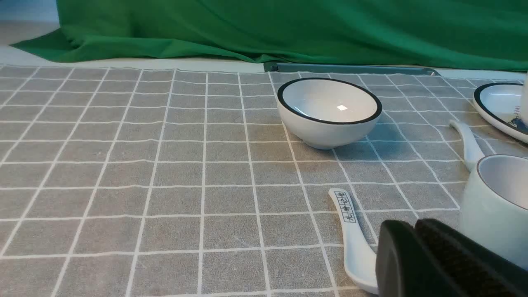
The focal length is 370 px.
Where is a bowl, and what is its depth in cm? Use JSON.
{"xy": [328, 108], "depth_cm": 44.7}
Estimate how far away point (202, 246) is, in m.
0.294
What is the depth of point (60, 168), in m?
0.362
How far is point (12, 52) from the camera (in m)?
0.588
